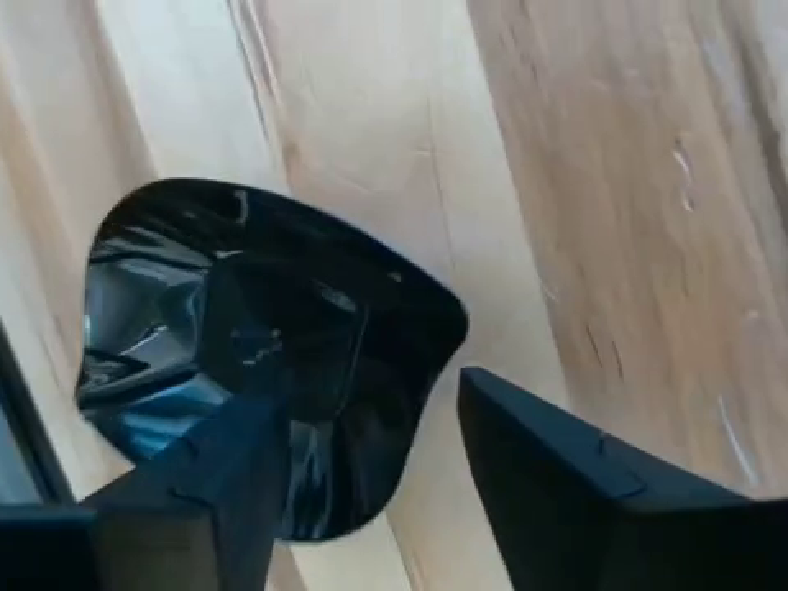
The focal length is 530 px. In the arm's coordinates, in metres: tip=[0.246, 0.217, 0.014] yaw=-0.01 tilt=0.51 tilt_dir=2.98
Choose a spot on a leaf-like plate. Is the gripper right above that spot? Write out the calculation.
Leaf-like plate: pixel (265, 355)
Spot straight below the gripper: (387, 382)
Gap right in the picture ≈ -0.025 m
Gap up in the picture ≈ 0.004 m
Picture right, in the arm's axes = (cos(yaw), sin(yaw)) = (cos(-0.01), sin(-0.01)) = (1.000, -0.010)
Picture up, in the arm's axes = (-sin(yaw), cos(yaw)) = (0.010, 1.000)
Move = gap right × picture right + gap up × picture up = -0.025 × (1.000, -0.010) + 0.004 × (0.010, 1.000) = (-0.025, 0.004) m
Goal = tip + move = (0.246, 0.217) + (-0.025, 0.004) = (0.221, 0.221) m
Distance to move = √((-0.025)² + 0.004²) = 0.025 m
Lined up (within 0.02 m)? 0.025 ≥ 0.02, so no
